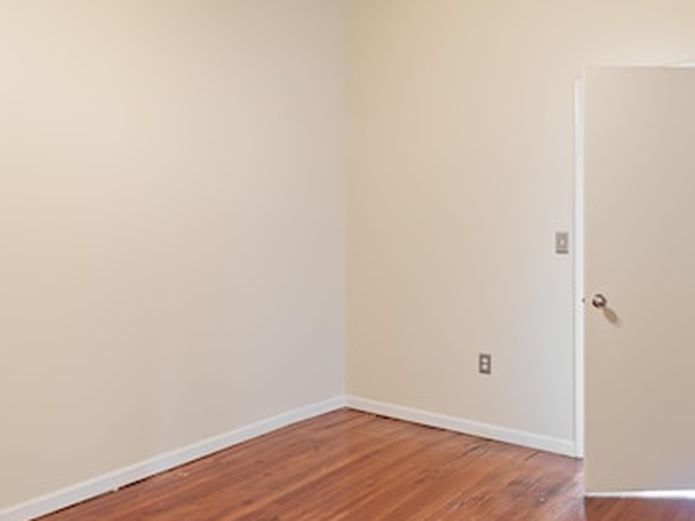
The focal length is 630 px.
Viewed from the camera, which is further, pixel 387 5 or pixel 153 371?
pixel 387 5

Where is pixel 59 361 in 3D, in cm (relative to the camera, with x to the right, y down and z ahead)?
(-128, 45, 289)

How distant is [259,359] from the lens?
12.4 ft

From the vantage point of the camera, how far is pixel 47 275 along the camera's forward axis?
9.32 feet

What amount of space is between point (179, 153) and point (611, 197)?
85.4 inches

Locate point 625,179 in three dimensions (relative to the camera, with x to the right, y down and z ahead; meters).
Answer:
(1.29, -0.37, 2.82)

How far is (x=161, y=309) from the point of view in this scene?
3264 millimetres

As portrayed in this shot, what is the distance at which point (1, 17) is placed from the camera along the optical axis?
8.82ft

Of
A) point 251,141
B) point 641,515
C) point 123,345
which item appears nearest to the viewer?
point 641,515

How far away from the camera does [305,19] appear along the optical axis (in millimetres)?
4022

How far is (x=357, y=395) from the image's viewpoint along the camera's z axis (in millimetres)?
4276

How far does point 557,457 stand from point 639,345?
843mm

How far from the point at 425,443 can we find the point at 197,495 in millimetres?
1309

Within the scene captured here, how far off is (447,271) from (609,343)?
118cm

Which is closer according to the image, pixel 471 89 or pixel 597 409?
pixel 597 409

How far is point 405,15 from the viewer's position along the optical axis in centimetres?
394

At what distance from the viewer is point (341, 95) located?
4.25m

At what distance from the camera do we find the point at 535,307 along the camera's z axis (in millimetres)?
3437

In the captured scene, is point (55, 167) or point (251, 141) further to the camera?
point (251, 141)

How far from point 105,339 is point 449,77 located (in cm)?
239

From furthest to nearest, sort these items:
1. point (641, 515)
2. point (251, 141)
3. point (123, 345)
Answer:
1. point (251, 141)
2. point (123, 345)
3. point (641, 515)

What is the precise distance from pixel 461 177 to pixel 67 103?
209cm

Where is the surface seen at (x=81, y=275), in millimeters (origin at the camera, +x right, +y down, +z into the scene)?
(-1204, 72, 2955)
